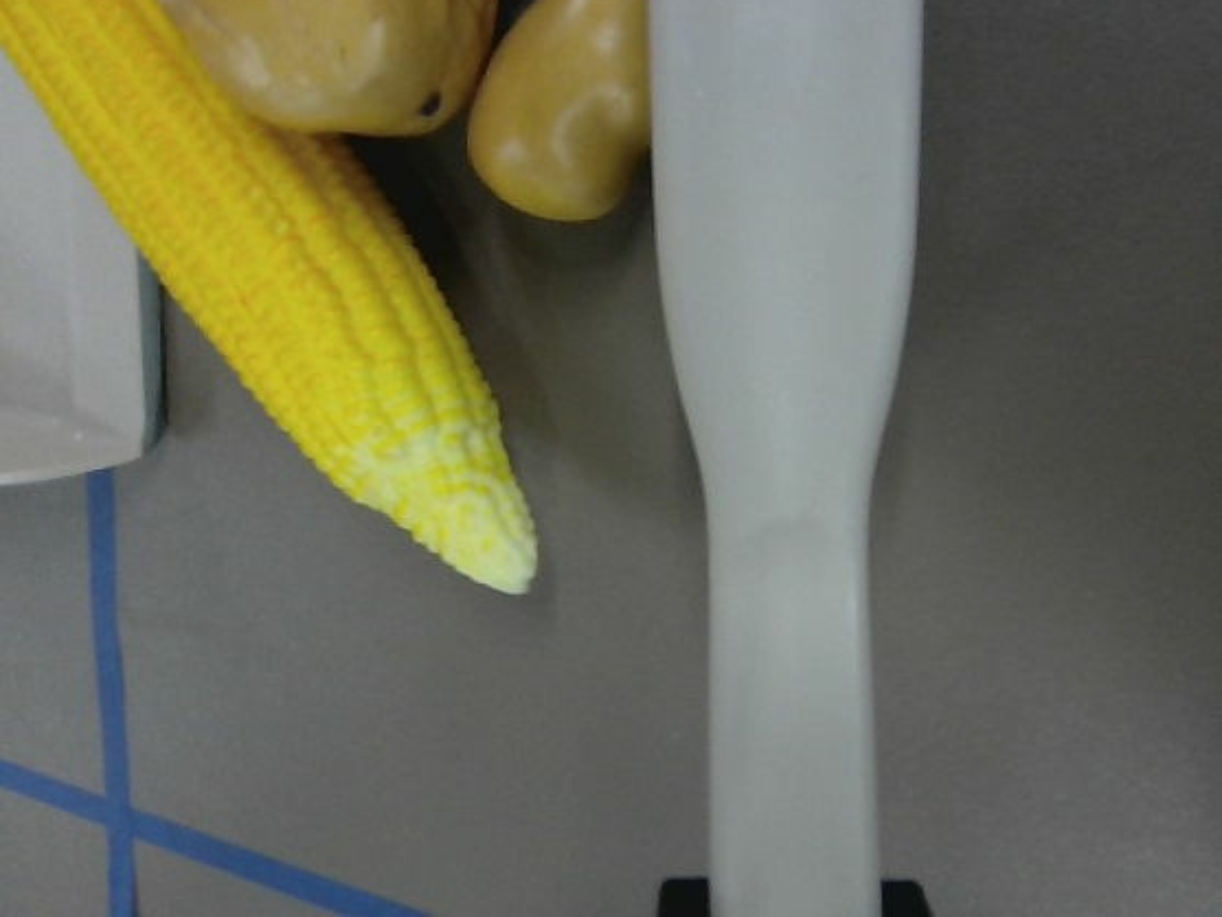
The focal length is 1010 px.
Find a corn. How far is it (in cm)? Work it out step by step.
Position in the image: (259, 224)
Edges: (176, 298), (349, 156)
Span in the image = √((349 − 176)² + (298 − 156)²) = 224 px
Real span ≈ 4.7 cm
Depth = focal length × real span / span in the image = 1010 × 4.7 / 224 = 21.2 cm
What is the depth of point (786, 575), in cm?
12.3
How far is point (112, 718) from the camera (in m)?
0.301
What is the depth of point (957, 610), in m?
0.209
